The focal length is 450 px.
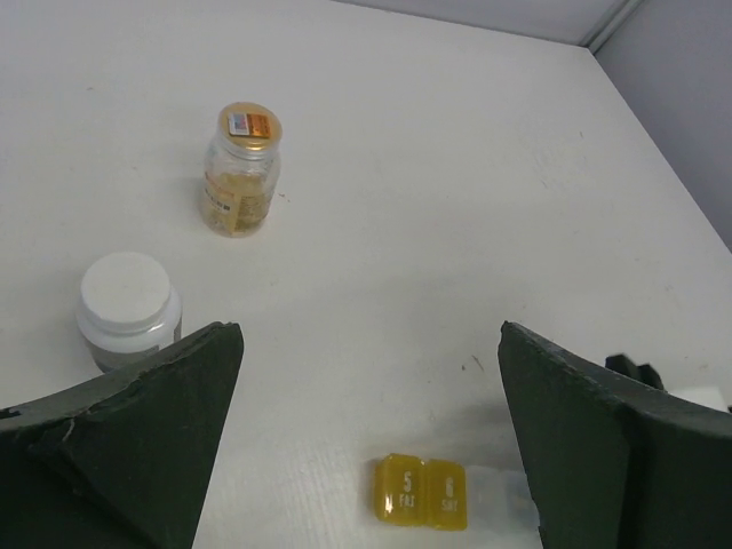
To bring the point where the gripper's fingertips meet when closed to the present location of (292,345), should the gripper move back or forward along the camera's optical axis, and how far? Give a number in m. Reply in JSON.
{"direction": "forward", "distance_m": 0.172}

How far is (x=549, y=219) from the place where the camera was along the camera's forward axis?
0.498 meters

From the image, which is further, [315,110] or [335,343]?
[315,110]

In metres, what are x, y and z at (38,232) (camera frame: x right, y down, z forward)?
(-0.218, -0.031, 0.294)

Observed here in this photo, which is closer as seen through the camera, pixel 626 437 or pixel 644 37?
pixel 626 437

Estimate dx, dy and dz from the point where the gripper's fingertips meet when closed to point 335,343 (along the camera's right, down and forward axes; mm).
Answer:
(-23, 30, 185)

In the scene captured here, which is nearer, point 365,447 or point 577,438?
point 577,438

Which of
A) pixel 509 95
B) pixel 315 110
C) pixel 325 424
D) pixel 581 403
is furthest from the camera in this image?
pixel 509 95

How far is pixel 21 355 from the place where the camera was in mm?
258

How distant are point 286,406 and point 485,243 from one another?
9.99 inches

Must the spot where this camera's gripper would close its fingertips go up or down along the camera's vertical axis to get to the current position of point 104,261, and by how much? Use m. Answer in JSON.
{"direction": "up", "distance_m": 0.027}

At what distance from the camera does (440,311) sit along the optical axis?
0.384m

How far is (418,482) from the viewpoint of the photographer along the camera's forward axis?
0.936ft

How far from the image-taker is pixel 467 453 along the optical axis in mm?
331

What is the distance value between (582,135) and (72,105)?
594 mm

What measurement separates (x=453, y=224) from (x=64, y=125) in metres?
0.337

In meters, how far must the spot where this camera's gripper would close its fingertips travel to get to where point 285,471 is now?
0.174

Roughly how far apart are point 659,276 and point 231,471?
0.511 metres

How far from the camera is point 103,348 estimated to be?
0.219 metres

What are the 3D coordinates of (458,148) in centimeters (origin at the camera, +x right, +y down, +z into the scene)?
(10.2, -14.6, 49.9)

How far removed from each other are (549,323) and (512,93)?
34.0cm

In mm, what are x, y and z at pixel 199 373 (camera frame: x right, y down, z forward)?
(-44, 25, 117)

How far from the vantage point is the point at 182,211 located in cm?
34.0

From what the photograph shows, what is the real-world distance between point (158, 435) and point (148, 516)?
0.62 inches

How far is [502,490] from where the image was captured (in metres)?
0.328

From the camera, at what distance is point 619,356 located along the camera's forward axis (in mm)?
270

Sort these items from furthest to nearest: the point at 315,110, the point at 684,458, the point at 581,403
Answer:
the point at 315,110, the point at 581,403, the point at 684,458
